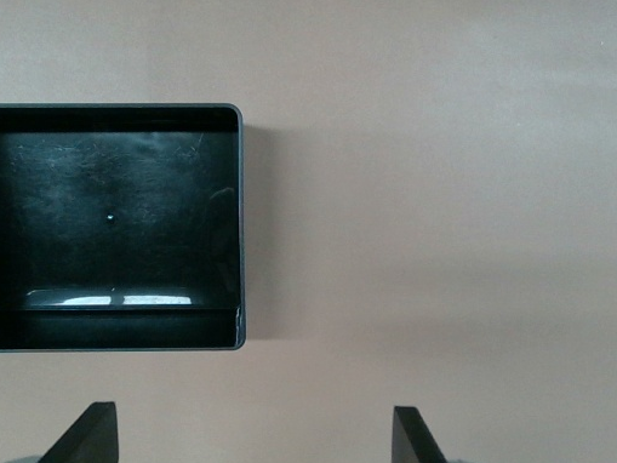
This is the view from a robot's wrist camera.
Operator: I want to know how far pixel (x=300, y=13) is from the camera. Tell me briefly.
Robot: The scene depth at pixel (x=300, y=13) is 20.5 inches.
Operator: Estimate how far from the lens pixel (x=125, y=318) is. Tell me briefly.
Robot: The z-distance from the camera to pixel (x=125, y=318) is 21.1 inches.
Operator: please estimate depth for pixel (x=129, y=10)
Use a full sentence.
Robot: Relative to the camera, pixel (x=129, y=10) sits at a depth of 19.9 inches.
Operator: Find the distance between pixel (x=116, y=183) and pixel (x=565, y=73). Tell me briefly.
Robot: The distance separating pixel (x=116, y=183) and pixel (x=565, y=73) is roughly 20.9 inches.
